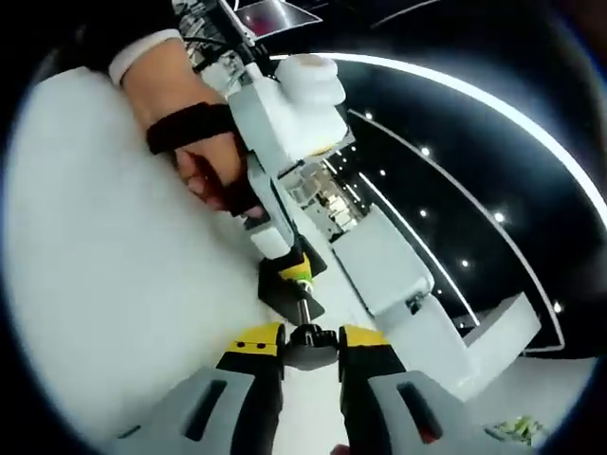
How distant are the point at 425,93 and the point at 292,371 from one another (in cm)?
331.7

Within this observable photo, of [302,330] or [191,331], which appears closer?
[191,331]

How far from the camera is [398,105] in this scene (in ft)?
9.095

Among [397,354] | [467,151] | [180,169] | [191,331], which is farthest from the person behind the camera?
[467,151]

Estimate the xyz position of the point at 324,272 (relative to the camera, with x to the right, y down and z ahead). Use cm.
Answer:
(2.9, 10.2, 45.0)

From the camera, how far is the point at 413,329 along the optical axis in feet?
1.885

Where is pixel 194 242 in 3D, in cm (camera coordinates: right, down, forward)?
(-7.9, 0.9, 11.8)

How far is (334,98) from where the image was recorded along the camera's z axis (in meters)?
0.102

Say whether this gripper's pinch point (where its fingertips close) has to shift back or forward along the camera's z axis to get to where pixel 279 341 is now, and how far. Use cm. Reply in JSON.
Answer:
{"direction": "back", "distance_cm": 4.2}

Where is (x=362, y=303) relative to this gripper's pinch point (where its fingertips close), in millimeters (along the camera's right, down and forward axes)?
(190, 247, 614)

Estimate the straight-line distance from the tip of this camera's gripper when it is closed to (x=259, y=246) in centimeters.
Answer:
6.6

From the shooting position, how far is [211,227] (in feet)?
0.486

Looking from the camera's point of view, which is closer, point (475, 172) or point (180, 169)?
point (180, 169)

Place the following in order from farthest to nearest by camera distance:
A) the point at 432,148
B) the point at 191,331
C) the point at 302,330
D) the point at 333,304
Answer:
the point at 432,148, the point at 333,304, the point at 302,330, the point at 191,331

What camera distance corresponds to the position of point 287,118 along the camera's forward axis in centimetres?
10.7

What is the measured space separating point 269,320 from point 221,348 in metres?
0.062

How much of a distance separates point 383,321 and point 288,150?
32.22 inches

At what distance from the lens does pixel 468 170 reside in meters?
2.217

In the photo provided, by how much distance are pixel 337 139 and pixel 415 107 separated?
3415mm

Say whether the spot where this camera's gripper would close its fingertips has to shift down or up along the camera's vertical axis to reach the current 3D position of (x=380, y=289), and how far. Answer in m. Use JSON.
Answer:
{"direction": "down", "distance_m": 0.179}

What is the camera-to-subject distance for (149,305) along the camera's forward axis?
60 millimetres

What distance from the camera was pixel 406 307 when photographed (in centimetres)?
70.2

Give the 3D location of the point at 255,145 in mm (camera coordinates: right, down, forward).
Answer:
(-35, -50, 111)

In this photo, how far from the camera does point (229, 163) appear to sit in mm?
116

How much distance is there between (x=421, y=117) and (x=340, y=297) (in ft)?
10.781

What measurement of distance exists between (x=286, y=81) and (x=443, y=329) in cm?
75.7

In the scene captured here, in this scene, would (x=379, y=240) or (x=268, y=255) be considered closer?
(x=268, y=255)
